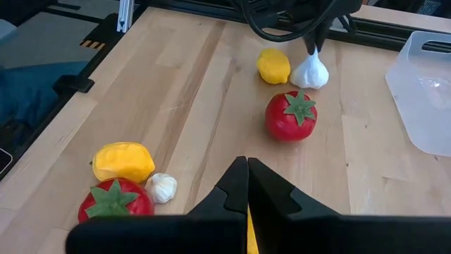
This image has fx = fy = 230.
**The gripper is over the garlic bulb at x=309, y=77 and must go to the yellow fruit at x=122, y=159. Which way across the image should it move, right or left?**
left

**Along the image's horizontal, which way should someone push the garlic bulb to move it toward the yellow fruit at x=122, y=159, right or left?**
left

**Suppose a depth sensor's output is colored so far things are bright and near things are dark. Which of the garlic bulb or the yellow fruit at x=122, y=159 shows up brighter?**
the garlic bulb

